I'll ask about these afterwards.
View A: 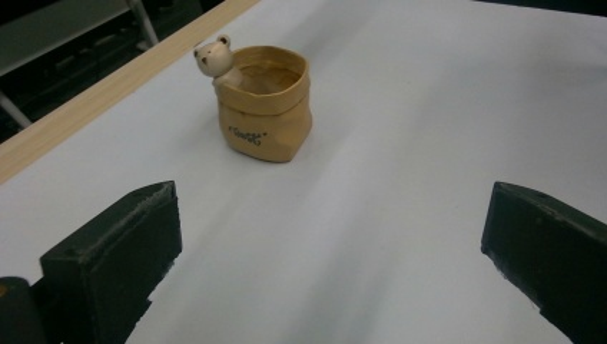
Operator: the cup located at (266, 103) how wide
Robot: 7.3 cm
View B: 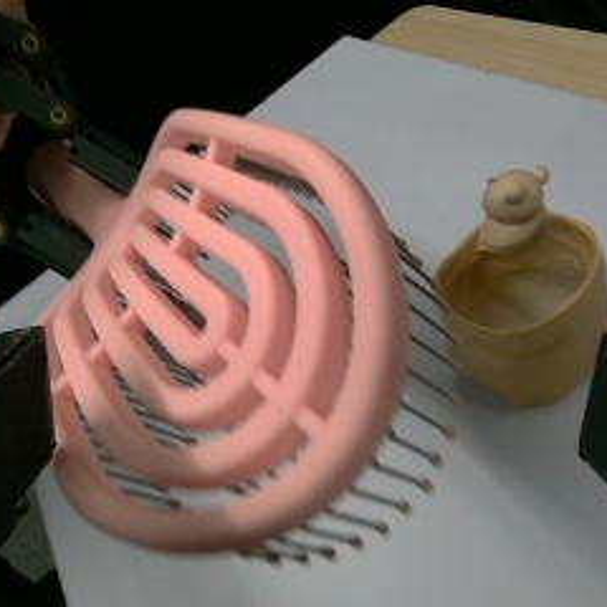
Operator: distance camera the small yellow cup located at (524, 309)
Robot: 30.4 cm
